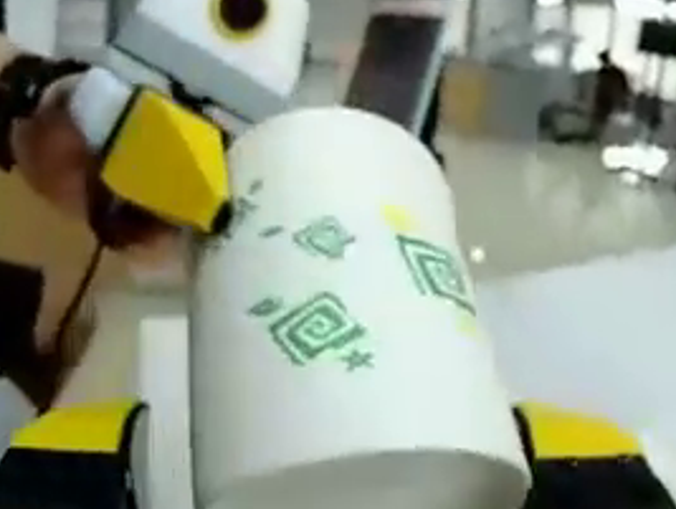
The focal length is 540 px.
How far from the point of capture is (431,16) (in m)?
0.580

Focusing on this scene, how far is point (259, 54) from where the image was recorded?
0.213 meters

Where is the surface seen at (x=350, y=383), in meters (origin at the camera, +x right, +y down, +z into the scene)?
(0.002, 0.019, 0.078)

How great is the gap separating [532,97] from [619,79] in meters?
0.946

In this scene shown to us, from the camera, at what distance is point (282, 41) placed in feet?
0.708

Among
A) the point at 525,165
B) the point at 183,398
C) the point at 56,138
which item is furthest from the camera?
the point at 525,165

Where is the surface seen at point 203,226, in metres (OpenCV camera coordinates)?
(-0.027, -0.005, 0.106)

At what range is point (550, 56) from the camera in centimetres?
495.3

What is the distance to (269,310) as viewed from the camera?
9.0 cm

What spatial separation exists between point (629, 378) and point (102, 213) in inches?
22.23

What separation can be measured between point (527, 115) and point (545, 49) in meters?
0.774

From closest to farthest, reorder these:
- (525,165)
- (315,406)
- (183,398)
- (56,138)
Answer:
(315,406) → (56,138) → (183,398) → (525,165)

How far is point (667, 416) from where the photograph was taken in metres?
0.477

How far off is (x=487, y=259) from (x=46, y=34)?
5.072 m

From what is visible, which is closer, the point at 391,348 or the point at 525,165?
the point at 391,348

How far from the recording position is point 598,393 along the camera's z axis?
52.0 centimetres

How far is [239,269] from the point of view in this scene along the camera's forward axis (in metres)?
0.099

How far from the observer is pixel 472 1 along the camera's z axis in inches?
201.05

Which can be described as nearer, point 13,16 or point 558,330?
point 558,330

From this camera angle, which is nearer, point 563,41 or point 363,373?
point 363,373

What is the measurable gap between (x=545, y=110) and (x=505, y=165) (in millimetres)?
1010

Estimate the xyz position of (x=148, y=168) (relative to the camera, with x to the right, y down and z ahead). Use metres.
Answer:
(-0.045, -0.019, 0.120)
